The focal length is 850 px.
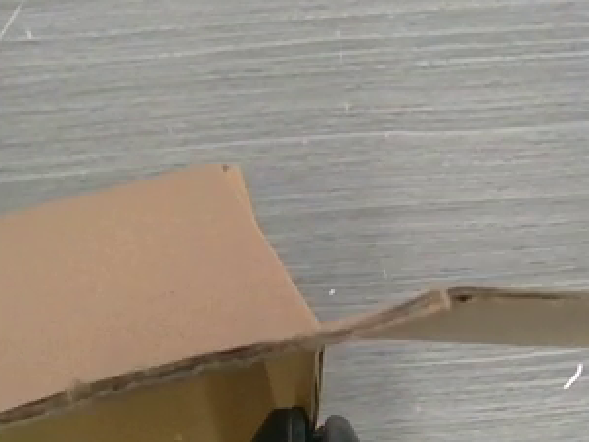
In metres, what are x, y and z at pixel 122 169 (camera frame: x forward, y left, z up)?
(0.352, 0.069, 0.020)

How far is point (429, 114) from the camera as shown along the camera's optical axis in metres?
0.364

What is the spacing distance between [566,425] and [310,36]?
7.62 inches

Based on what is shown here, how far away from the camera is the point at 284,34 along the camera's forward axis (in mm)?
374

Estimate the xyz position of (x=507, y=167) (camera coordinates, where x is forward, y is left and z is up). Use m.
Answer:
(0.357, -0.089, 0.022)

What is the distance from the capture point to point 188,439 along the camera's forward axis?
0.294 meters

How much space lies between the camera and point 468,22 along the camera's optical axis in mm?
378

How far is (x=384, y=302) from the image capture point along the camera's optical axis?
13.20 inches

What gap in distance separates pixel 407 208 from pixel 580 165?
7.6cm

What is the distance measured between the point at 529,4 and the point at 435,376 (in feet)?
0.561

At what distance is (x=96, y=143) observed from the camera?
0.355 m

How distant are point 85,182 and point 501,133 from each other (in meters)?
0.174

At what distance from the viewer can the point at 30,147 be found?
353 mm

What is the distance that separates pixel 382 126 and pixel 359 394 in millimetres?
113

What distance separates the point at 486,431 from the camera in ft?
1.052

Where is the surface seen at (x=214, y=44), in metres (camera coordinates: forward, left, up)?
(0.371, 0.033, 0.073)

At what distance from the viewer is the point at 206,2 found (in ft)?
1.237

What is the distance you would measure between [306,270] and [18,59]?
0.149 metres
